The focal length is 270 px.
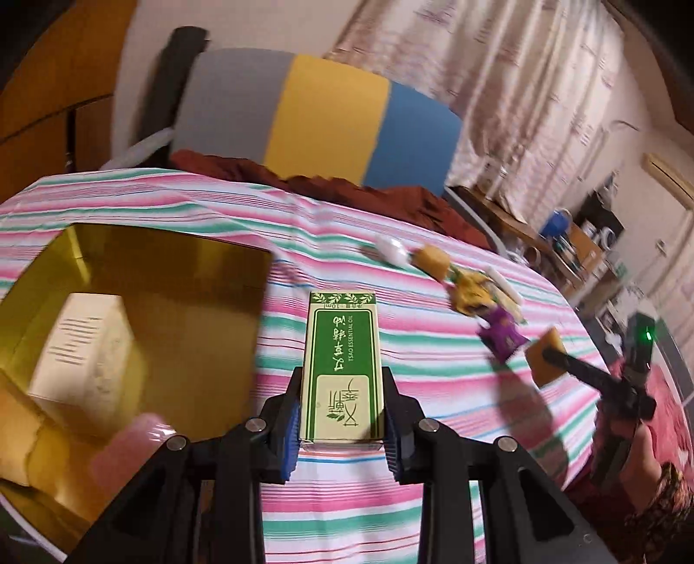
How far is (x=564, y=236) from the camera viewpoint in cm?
151.6

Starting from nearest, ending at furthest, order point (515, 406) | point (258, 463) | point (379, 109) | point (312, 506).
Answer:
point (258, 463) < point (312, 506) < point (515, 406) < point (379, 109)

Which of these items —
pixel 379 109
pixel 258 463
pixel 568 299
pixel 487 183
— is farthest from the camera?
pixel 568 299

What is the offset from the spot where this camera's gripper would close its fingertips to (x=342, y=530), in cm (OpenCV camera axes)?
(0.1, 12.3, 0.5)

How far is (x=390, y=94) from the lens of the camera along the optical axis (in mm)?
773

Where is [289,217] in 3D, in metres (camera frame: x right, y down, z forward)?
(-0.080, -0.133, 0.392)

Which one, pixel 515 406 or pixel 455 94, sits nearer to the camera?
pixel 515 406

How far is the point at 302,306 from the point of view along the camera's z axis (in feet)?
0.895

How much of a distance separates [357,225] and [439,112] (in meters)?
0.865

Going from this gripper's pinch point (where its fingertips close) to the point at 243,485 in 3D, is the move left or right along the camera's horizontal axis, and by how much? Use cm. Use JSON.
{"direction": "left", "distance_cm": 2.4}

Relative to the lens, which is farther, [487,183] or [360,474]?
[487,183]

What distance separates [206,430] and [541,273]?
216.7 cm

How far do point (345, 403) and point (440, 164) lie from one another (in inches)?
45.81

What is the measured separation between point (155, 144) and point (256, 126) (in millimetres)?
358

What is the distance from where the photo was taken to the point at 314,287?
0.282 metres

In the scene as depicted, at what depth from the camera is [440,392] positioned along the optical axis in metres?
0.249

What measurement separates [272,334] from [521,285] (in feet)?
2.000

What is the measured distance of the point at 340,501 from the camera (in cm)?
15.3

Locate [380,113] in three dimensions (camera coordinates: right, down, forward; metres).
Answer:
(0.149, -0.710, 0.807)

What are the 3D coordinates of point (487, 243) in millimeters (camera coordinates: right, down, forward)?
(483, -199, 770)

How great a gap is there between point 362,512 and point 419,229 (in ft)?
1.721

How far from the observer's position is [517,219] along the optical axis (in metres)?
1.197

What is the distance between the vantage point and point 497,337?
1.081 ft

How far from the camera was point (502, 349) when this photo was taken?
0.323m

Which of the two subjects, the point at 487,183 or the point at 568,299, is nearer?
the point at 487,183

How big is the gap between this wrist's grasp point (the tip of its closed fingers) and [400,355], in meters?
0.150

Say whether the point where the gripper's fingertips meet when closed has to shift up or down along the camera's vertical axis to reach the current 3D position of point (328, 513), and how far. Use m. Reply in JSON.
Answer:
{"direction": "down", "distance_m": 0.111}
